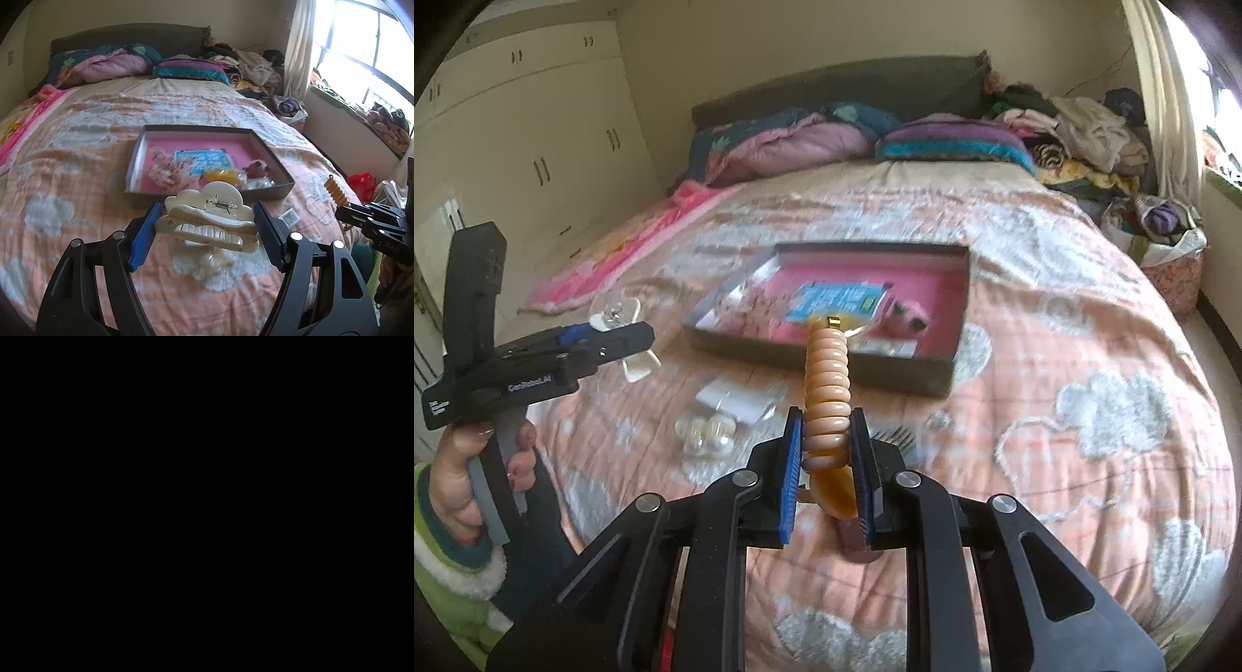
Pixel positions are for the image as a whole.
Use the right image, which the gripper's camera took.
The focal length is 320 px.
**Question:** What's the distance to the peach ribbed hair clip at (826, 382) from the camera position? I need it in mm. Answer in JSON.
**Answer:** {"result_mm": 120}

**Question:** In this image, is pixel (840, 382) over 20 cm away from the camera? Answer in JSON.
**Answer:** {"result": false}

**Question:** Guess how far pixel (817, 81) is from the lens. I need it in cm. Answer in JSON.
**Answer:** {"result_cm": 160.2}

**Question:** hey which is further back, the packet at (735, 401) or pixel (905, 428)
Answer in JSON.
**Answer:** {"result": "packet at (735, 401)"}

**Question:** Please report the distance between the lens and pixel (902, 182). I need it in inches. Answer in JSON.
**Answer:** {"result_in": 31.8}

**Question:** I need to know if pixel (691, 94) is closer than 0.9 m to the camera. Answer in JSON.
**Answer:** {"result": false}

